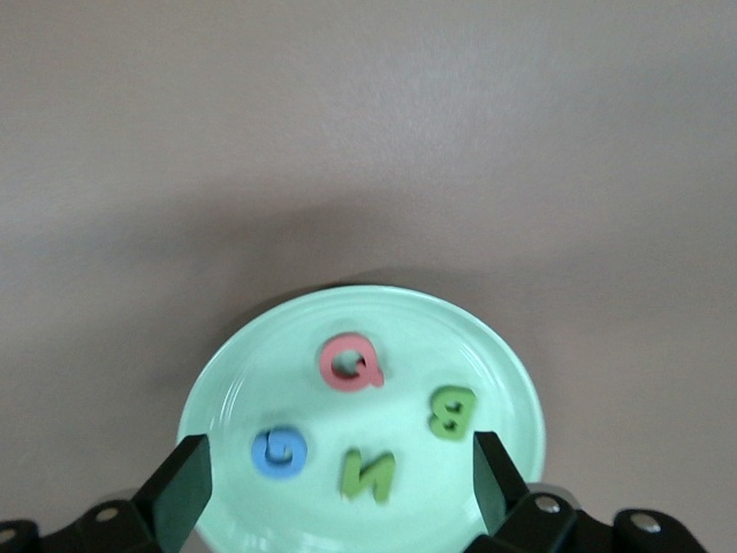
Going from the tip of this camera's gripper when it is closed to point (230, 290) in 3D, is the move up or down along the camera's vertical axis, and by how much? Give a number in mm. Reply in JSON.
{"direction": "up", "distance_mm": 53}

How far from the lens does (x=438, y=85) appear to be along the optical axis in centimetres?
22.1

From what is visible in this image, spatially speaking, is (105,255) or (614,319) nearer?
(105,255)

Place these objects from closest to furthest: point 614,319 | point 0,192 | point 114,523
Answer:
point 114,523
point 0,192
point 614,319

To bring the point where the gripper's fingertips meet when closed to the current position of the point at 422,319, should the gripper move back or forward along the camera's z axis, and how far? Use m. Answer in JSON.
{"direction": "forward", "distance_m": 0.077}

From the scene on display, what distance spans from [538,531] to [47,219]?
0.253 meters

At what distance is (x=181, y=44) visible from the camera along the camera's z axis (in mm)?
210

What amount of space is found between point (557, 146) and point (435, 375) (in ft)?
0.460

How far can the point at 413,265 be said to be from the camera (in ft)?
0.797

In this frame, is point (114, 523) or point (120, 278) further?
point (120, 278)

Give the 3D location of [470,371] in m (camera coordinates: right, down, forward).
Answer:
(0.057, 0.053, 0.254)

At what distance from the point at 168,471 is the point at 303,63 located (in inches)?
7.25

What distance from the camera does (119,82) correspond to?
0.695 feet

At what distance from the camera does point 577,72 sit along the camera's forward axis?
0.224 metres

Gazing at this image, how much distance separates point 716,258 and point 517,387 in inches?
5.45

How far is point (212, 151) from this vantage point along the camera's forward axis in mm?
222

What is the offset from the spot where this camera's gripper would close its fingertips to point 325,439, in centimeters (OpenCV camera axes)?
(-1.6, 3.5, 9.8)

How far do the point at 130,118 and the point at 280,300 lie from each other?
0.381ft

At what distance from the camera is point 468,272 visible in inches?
9.67

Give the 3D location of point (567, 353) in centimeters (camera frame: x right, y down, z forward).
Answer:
(11.5, 4.4, 26.1)

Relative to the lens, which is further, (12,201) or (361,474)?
(361,474)

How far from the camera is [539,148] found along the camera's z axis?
0.760 ft

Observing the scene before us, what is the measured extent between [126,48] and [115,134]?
40mm

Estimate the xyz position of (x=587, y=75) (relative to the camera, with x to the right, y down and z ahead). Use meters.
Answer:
(0.110, -0.103, 0.224)

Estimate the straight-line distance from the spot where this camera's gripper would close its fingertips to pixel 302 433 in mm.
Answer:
106

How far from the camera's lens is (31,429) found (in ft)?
0.823

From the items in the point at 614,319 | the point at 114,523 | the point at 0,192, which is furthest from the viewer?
the point at 614,319
